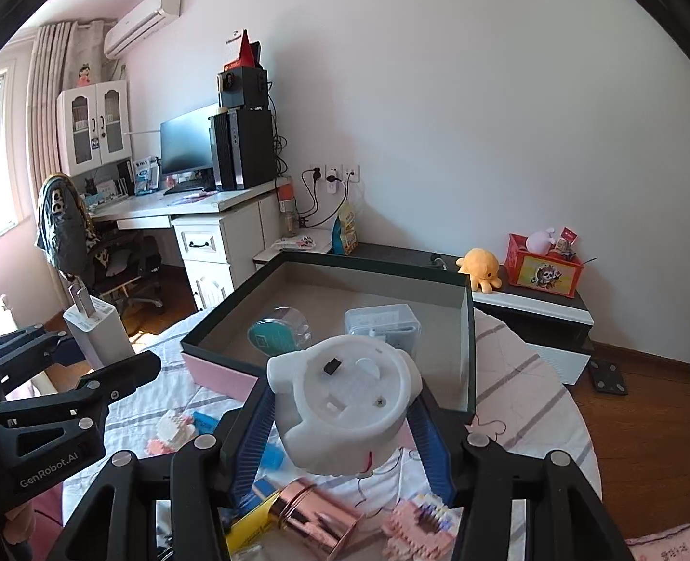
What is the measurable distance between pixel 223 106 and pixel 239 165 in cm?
30.7

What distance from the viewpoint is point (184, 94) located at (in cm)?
143.7

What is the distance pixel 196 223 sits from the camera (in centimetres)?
109.6

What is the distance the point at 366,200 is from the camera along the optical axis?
1.407m

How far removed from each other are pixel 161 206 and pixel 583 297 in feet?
7.064

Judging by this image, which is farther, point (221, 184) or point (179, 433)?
point (221, 184)

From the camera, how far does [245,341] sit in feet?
1.116

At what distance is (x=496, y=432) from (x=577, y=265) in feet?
3.671

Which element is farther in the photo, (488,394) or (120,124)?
(120,124)

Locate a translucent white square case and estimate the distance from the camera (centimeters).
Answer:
(383,325), 22.9 centimeters

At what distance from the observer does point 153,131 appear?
1626mm

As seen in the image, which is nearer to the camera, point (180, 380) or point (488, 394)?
point (488, 394)

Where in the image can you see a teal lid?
[280,335]

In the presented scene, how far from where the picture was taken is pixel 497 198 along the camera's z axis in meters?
1.184

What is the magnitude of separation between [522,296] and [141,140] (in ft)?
8.566

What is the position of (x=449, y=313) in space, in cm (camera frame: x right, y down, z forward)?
(14.5, 4.4, 39.3)

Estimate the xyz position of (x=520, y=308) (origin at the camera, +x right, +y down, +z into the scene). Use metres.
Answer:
(0.654, 0.090, 0.965)

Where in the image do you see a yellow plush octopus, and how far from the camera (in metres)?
(482, 270), 1.054 metres

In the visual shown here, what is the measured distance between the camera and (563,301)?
994 millimetres

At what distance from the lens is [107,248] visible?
1326 mm
